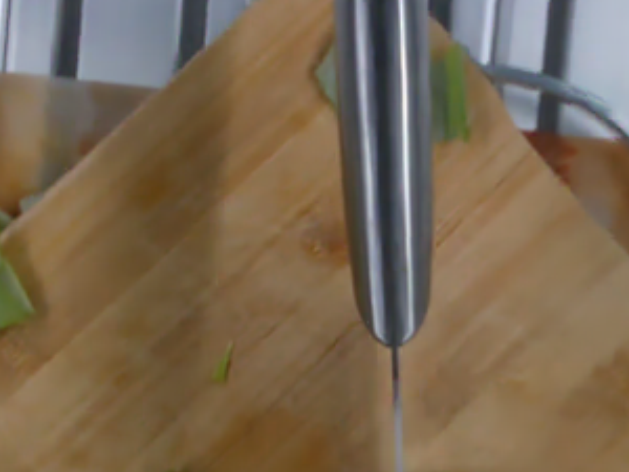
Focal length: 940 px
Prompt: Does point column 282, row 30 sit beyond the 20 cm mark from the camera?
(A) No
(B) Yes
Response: B

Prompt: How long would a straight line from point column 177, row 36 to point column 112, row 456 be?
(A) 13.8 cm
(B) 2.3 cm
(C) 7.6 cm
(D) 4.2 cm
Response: A

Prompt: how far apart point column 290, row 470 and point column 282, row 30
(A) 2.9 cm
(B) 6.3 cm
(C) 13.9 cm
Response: C

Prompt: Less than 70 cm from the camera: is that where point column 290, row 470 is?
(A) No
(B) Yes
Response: B

